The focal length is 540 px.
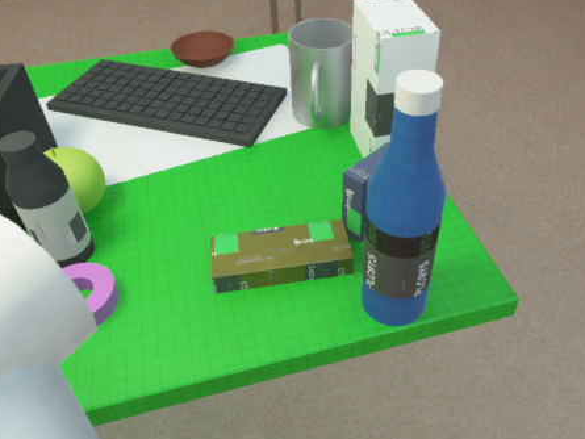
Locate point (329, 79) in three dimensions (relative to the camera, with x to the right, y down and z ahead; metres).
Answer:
(0.045, -0.171, 0.655)

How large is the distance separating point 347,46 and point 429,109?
32.1cm

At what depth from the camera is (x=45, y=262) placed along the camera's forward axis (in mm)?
222

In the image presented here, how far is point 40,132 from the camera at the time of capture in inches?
25.49

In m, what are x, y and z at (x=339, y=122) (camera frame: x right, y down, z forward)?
(0.062, -0.127, 0.704)

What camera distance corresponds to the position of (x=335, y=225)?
54.5 centimetres

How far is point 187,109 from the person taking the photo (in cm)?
72.2

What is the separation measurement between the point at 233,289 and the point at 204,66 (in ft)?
1.385

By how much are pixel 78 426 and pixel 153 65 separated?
2.341 feet

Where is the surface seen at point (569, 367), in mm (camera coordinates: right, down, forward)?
(679, 362, 1310)

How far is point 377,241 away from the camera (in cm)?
42.3

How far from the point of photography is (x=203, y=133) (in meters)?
0.693

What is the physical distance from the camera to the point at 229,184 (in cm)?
63.7

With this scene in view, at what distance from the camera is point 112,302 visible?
20.15 inches

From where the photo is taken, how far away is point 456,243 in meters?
0.552
